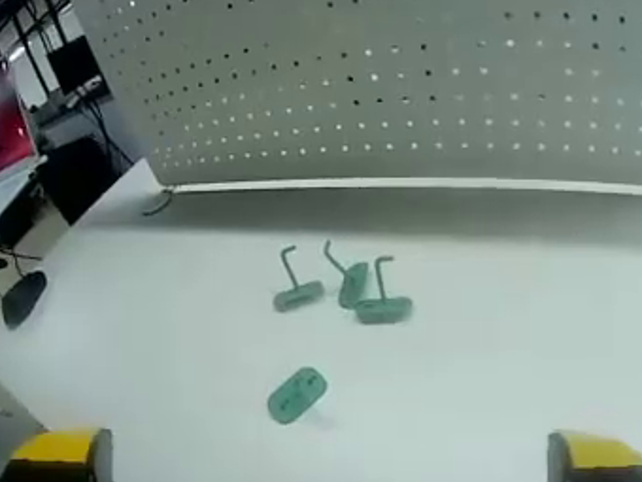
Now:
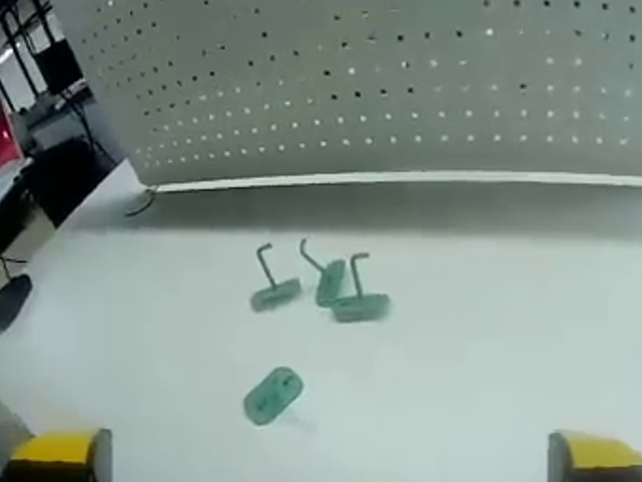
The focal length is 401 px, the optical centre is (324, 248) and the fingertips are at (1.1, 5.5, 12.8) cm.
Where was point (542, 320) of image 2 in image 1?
[558, 325]
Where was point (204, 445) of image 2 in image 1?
[225, 443]
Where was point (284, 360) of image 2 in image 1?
[308, 360]
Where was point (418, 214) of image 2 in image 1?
[440, 219]
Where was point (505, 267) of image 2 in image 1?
[524, 272]
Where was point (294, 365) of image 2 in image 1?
[318, 365]
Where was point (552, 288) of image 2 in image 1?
[569, 294]
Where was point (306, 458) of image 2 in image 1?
[325, 457]
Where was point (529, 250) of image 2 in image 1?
[547, 256]
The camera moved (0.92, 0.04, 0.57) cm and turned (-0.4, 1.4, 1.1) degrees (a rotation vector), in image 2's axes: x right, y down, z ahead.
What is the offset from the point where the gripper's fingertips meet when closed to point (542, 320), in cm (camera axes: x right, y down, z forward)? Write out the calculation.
In image 1: (558, 325)
Lens distortion: too large to triangulate
Depth by eye ≈ 25.1 cm
Right of the camera ≈ 15.5 cm
Down from the camera ≈ 5.1 cm
Offset = (right, down, depth) − fingertips = (15.5, 5.1, 25.1) − (1.1, 5.5, 12.8) = (14.4, -0.4, 12.3) cm
Between the fingers? no
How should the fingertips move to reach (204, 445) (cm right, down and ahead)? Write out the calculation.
In image 1: (225, 443)
Lens distortion: too large to triangulate
Depth by eye ≈ 25.0 cm
Right of the camera ≈ -8.5 cm
Down from the camera ≈ 13.9 cm
Offset = (right, down, depth) − fingertips = (-8.5, 13.9, 25.0) − (1.1, 5.5, 12.8) = (-9.6, 8.4, 12.2) cm
Between the fingers? no
